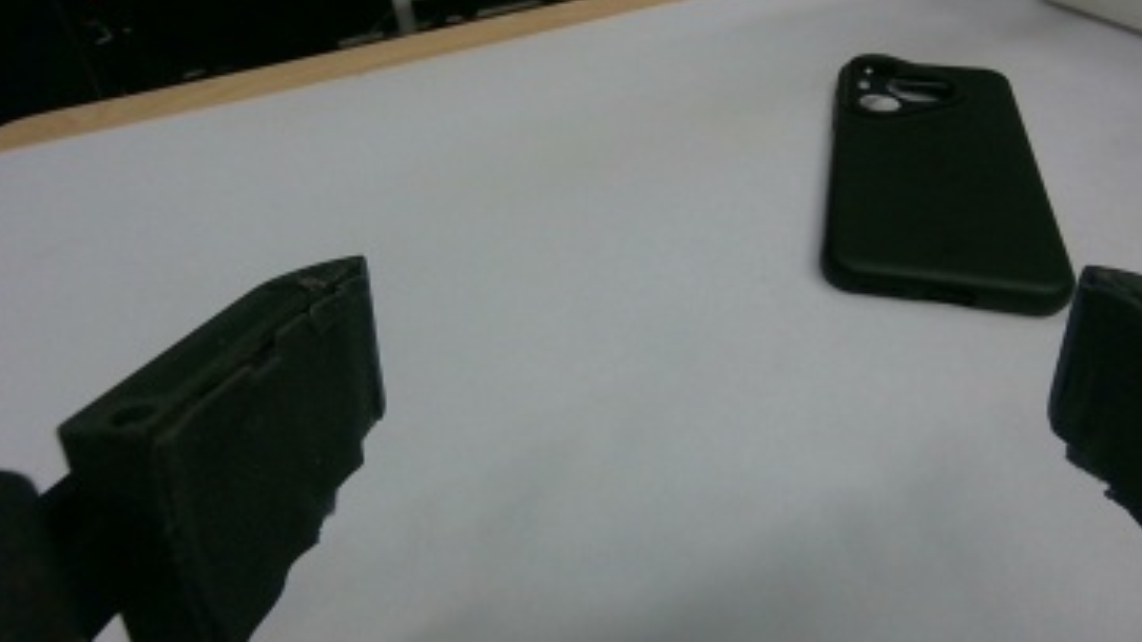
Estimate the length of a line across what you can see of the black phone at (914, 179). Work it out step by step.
Real size ~ 7.6 cm
Edges: (828, 169), (1045, 196)
Apparent size = sqrt((1045 - 828)**2 + (196 - 169)**2) = 219 px
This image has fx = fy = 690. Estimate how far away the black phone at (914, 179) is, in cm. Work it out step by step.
Distance = focal length * real size / apparent size = 690 * 7.6 / 219 = 23.9 cm
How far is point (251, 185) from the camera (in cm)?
28.9
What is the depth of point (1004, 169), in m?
0.258
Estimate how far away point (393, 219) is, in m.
0.266
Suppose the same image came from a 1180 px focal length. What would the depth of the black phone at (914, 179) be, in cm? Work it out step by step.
Distance = focal length * real size / apparent size = 1180 * 7.6 / 219 = 40.9 cm
